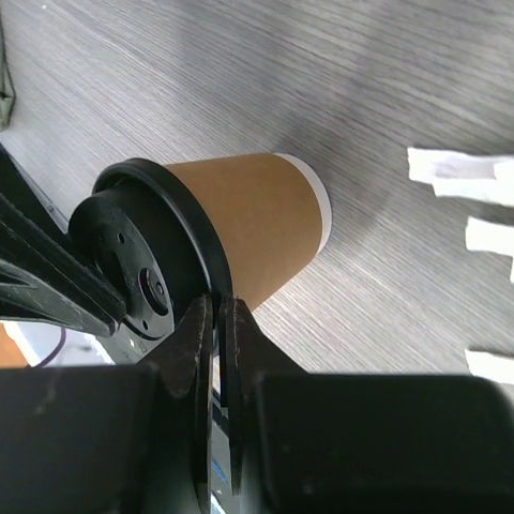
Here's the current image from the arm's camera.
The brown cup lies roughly 5 cm from the fingertips.
